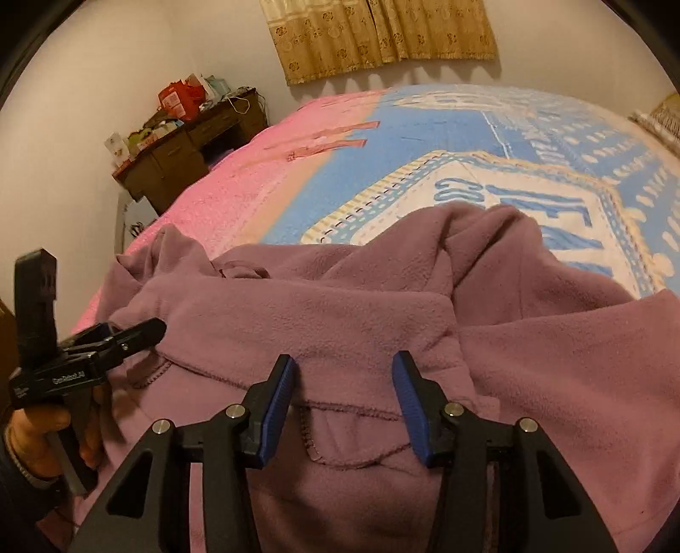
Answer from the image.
[request] The wooden desk at [179, 158] and point [328, 264]: which of them is farther from the lens?
[reply] The wooden desk at [179, 158]
[request] camera to point [391, 441] distance pls
[reply] 85 millimetres
[request] Estimate the camera's range to point [399, 306].
[reply] 110 millimetres
